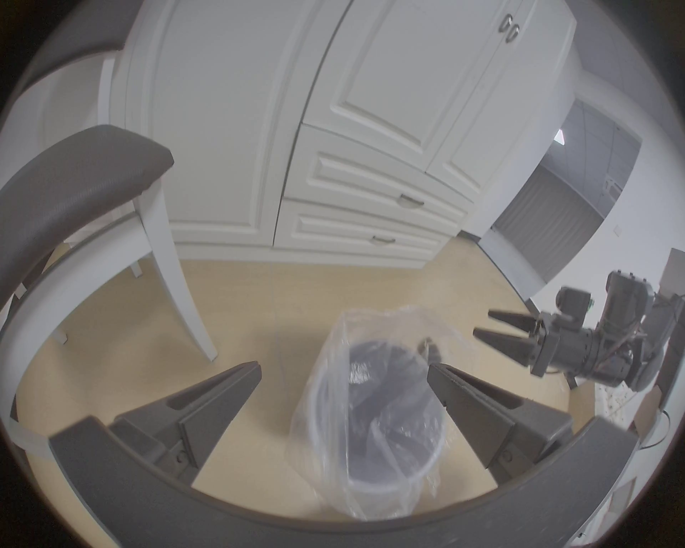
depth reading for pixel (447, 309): 0.841 m
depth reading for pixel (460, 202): 0.643 m
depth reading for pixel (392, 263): 0.851 m
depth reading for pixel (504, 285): 1.539 m
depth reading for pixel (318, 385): 0.210 m
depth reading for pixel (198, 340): 0.272 m
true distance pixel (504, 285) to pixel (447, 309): 1.360 m
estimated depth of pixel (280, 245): 0.576 m
